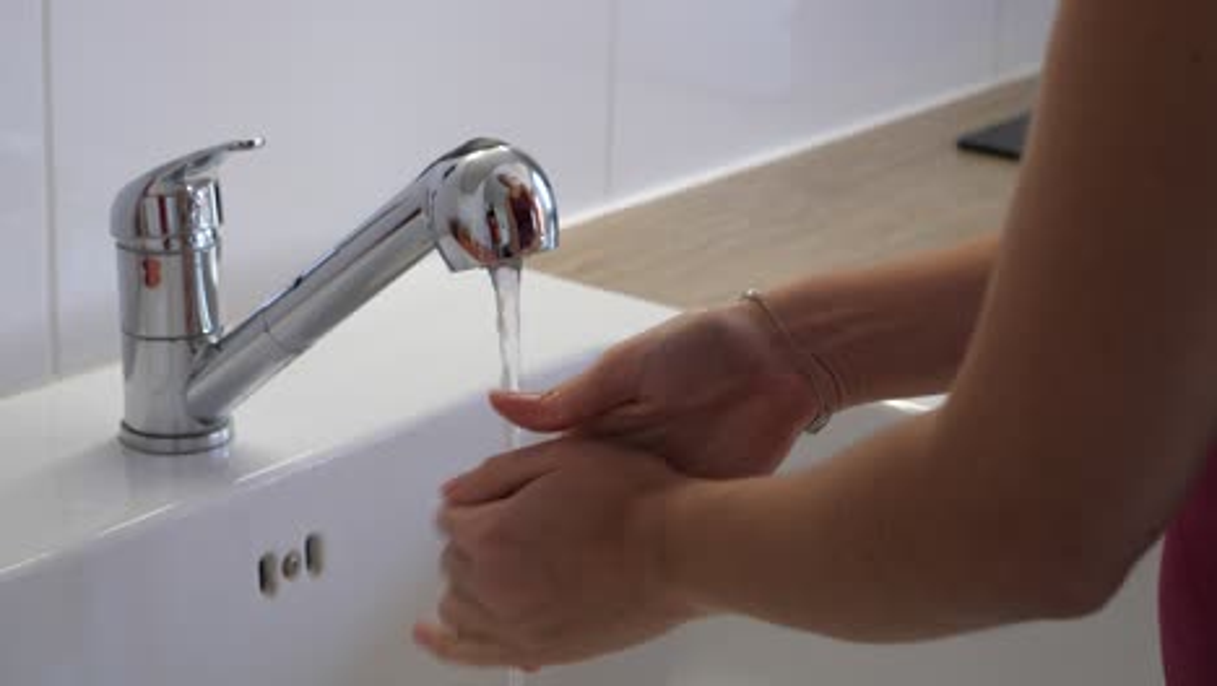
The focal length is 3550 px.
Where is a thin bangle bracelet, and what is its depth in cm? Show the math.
Pixel: (799, 362)
Edge pixels: (755, 289), (828, 422)
Size in pixels = sqrt((828 - 755)**2 + (422 - 289)**2) = 152 px
Actual size ~ 6.1 cm
Depth = focal length * actual size / size in pixels = 3550 * 6.1 / 152 = 142.5 cm
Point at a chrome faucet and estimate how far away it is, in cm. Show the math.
Pixel: (318, 300)
Edge pixels: (126, 346), (542, 175)
Size in pixels = sqrt((542 - 126)**2 + (346 - 175)**2) = 450 px
Actual size ~ 18.9 cm
Depth = focal length * actual size / size in pixels = 3550 * 18.9 / 450 = 149.1 cm
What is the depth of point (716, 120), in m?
2.033
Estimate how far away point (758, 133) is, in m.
2.077
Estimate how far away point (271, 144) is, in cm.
169.2
